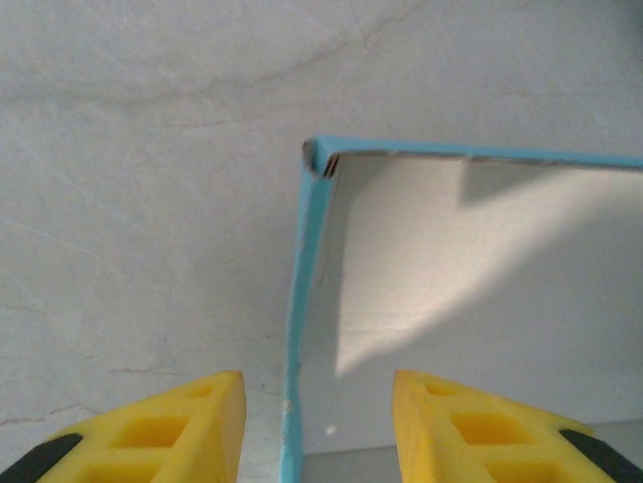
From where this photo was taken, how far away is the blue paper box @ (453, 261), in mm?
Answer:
About 177 mm from the camera.
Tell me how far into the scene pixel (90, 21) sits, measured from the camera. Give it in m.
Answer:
The depth is 0.156 m.
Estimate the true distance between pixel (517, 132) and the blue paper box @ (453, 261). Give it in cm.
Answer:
They're about 7.4 cm apart.
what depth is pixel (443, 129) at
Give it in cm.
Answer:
18.4 cm, roughly.
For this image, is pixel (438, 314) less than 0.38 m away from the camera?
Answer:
Yes
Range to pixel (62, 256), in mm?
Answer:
Looks like 148 mm.
